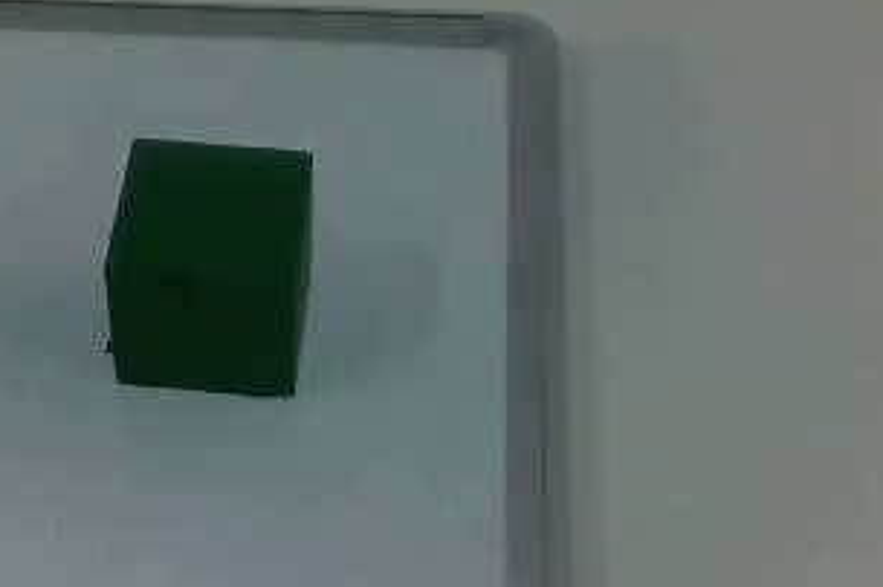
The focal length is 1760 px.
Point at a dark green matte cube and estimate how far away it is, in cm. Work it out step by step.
Location: (209, 238)
Edge pixels: (197, 387), (218, 145)
Apparent size = sqrt((218 - 197)**2 + (387 - 145)**2) = 243 px
Actual size ~ 6.6 cm
Depth = focal length * actual size / apparent size = 1760 * 6.6 / 243 = 47.8 cm
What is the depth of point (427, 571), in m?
0.45
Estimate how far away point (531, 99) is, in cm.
56.5
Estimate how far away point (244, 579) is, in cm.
44.7
